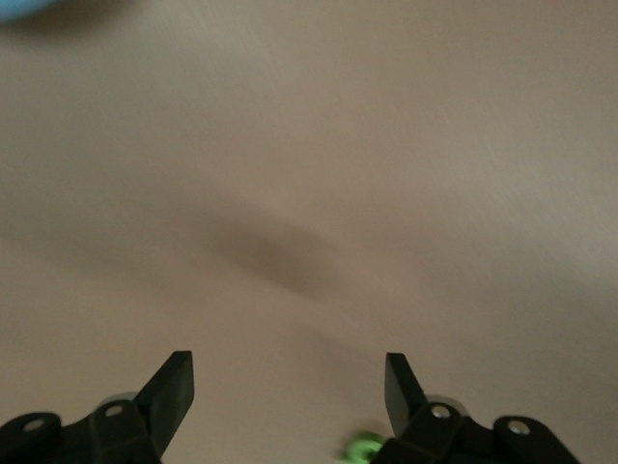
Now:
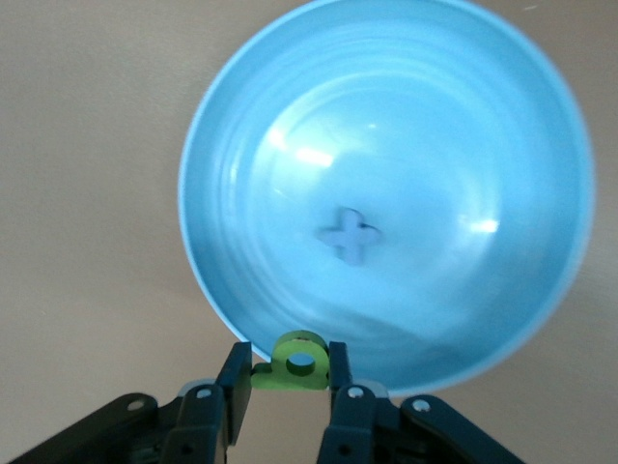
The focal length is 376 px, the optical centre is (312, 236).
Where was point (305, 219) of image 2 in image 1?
out of view
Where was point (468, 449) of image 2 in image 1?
on the gripper
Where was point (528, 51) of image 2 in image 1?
out of view
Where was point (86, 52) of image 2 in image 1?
out of view
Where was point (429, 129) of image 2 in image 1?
out of view
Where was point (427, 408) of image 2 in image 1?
on the gripper
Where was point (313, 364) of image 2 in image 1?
moved
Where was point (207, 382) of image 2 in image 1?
on the gripper
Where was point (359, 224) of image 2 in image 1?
out of view
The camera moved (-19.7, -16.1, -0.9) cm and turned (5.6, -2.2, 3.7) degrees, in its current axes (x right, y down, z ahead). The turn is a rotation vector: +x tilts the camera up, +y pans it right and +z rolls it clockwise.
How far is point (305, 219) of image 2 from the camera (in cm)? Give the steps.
Same point in image 1: out of view, so can't triangulate
Depth ≈ 21.1 cm
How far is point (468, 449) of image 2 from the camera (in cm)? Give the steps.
Same point in image 1: it moves with the camera, so can't triangulate
Depth ≈ 9.1 cm
